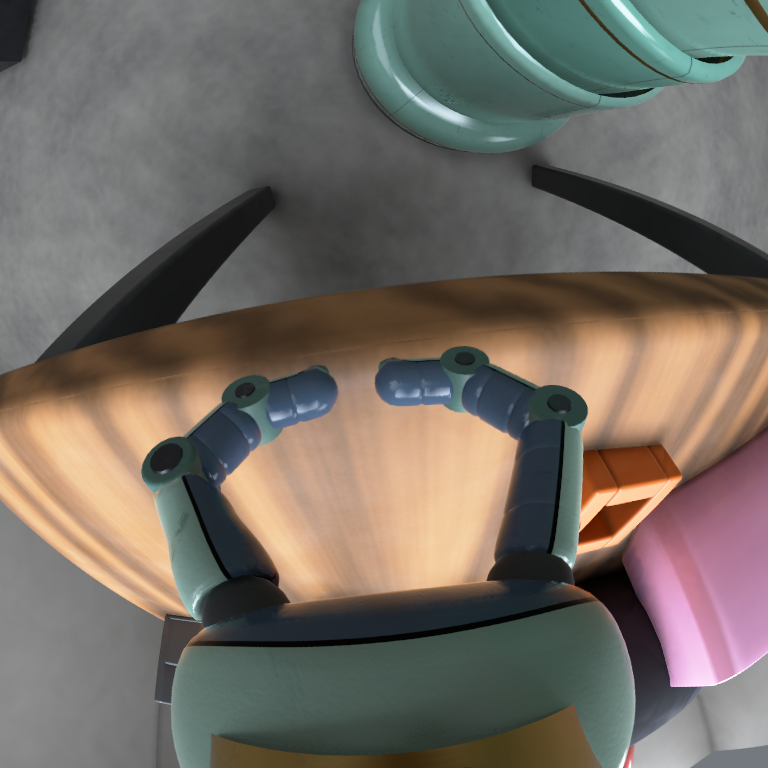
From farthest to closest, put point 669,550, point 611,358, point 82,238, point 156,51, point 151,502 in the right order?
1. point 82,238
2. point 156,51
3. point 669,550
4. point 151,502
5. point 611,358

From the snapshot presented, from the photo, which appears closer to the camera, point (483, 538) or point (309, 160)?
point (483, 538)

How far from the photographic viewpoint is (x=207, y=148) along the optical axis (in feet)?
2.056

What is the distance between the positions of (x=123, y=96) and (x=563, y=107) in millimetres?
912

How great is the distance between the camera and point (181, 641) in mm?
227

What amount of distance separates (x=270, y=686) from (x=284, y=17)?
3.059 feet

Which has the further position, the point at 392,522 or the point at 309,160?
the point at 309,160

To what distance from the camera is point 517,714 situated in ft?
0.062

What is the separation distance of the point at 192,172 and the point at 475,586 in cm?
92.5

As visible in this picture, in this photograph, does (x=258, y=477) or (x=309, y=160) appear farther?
(x=309, y=160)

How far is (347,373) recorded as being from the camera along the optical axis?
0.096 m

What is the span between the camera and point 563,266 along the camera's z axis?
2.939 feet

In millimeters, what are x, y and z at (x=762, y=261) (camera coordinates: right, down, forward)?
(417, -135, 221)

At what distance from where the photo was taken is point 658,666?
147mm

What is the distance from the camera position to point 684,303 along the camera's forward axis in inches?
3.99

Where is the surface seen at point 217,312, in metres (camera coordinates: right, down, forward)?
(-0.451, -0.194, 0.893)

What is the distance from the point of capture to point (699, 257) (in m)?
0.322

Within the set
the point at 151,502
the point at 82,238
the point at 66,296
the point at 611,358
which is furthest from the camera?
the point at 66,296

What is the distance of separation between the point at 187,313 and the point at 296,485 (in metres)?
0.943

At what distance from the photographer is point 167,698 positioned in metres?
0.187

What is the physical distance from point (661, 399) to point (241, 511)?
178mm

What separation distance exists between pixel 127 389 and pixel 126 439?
0.020m

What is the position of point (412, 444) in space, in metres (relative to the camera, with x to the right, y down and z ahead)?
(0.009, 0.019, 0.115)
